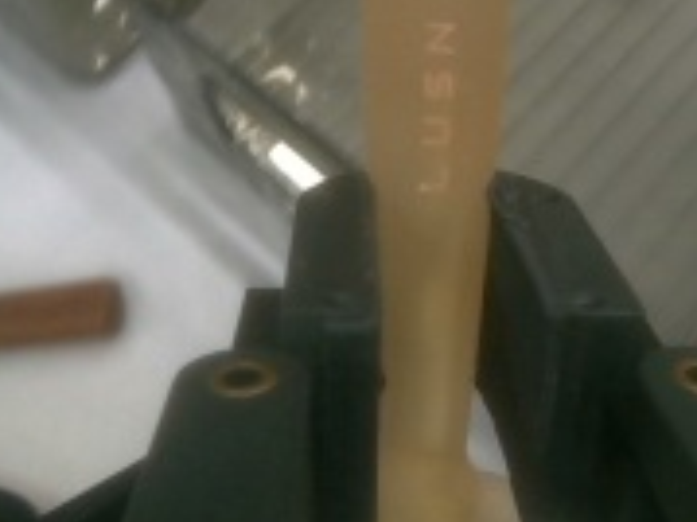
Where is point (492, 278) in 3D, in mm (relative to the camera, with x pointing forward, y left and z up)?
(88, -15, -2)

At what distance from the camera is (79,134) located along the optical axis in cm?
25.4

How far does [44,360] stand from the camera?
23.2 centimetres

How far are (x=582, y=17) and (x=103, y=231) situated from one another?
0.515 ft

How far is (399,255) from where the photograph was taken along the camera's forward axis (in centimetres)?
8.6

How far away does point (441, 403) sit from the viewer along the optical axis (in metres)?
0.09

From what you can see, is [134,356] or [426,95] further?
[134,356]

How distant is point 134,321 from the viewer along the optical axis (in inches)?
9.21

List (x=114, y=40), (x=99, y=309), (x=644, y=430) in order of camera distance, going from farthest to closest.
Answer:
(x=114, y=40) > (x=99, y=309) > (x=644, y=430)

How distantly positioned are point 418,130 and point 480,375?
28 mm

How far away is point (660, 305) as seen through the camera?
0.22 metres

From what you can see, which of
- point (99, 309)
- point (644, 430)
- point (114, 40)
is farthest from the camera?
point (114, 40)

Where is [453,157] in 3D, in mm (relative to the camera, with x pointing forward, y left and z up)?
(82, -10, 10)

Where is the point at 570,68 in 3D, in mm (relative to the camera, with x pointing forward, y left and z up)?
(248, -66, 58)

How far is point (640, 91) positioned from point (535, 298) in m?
0.19

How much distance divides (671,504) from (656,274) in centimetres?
17.6

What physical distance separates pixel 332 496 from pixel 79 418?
0.549 feet

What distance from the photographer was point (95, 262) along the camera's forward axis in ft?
0.79

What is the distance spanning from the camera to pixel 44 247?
24.3cm

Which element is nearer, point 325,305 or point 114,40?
point 325,305

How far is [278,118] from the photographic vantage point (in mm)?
167

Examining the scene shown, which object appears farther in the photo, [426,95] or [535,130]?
[535,130]
